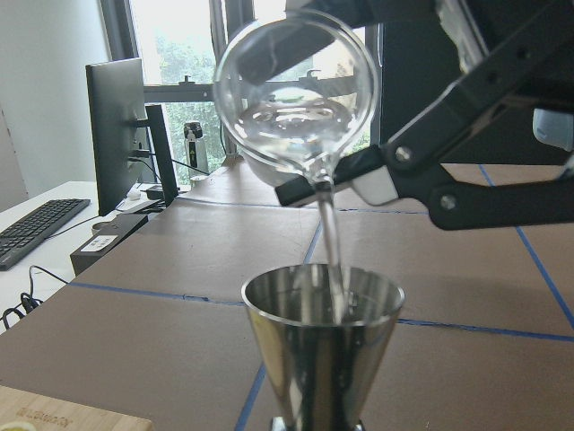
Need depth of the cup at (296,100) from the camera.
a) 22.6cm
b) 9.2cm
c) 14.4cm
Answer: c)
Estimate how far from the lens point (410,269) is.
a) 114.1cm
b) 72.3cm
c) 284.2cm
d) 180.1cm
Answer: b)
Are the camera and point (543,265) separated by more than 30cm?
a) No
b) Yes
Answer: b)
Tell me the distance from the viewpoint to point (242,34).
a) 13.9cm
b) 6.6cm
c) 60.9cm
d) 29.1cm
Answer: a)
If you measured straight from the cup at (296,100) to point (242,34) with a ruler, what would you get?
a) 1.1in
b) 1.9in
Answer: a)
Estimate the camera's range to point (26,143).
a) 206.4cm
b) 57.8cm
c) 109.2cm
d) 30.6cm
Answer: a)
